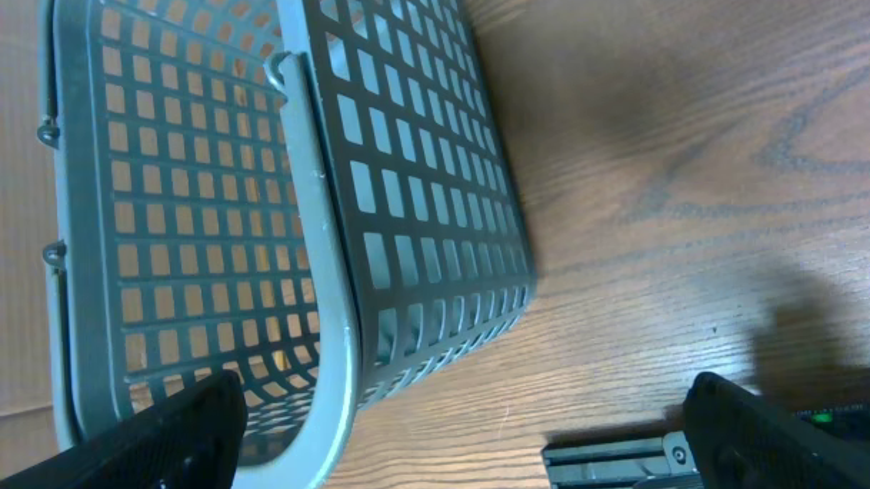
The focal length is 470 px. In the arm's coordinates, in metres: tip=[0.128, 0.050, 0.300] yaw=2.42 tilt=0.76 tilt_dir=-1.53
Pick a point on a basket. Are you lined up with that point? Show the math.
Basket: at (249, 180)
Going straight down, the gripper lands at: (680, 303)
Gap right in the image ≈ -0.322 m
Gap up in the image ≈ 0.098 m
Image right, in the arm's axes = (cos(yaw), sin(yaw)) = (cos(2.42), sin(2.42)) = (-0.751, 0.661)
Image up, in the arm's axes = (-sin(yaw), cos(yaw)) = (-0.661, -0.751)
Move = gap right · image right + gap up · image up = -0.322 · (-0.751, 0.661) + 0.098 · (-0.661, -0.751) = (0.177, -0.286) m
Target = tip + move = (0.128, 0.050) + (0.177, -0.286) = (0.305, -0.236) m
Length of the move = √(0.177² + (-0.286)²) = 0.336 m
Lined up (within 0.02 m)? 0.336 ≥ 0.02, so no
